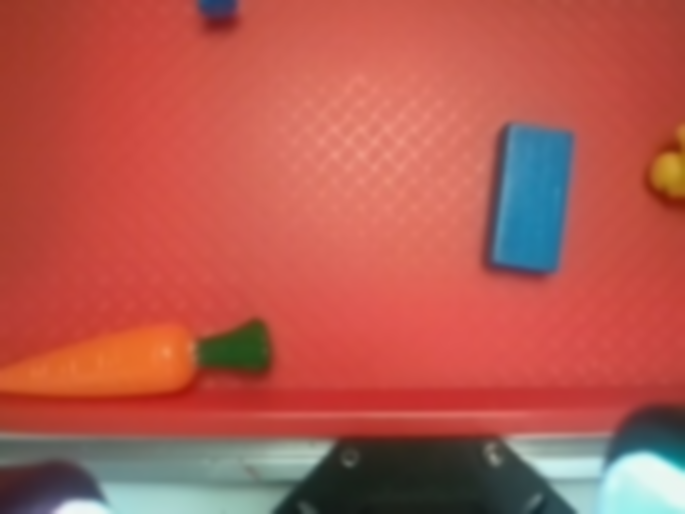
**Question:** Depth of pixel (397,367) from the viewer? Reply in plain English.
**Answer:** From where the picture was taken, pixel (397,367) is about 11.5in away.

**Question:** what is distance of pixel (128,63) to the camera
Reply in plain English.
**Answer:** The depth at pixel (128,63) is 12.1in.

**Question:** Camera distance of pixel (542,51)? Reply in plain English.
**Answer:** The distance from the camera to pixel (542,51) is 12.0in.

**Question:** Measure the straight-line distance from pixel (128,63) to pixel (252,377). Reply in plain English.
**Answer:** A straight line from pixel (128,63) to pixel (252,377) would be 6.2in long.

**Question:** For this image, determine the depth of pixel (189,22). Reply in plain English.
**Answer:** The distance from the camera to pixel (189,22) is 12.2in.

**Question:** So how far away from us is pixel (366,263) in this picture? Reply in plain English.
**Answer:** Measured from the camera, pixel (366,263) is 11.7in away.

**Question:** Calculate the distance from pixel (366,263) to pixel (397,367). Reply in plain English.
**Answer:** The real-world distance between pixel (366,263) and pixel (397,367) is approximately 1.9in.

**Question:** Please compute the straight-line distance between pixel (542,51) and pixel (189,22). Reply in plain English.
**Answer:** A string stretched from pixel (542,51) to pixel (189,22) would measure 6.6in.

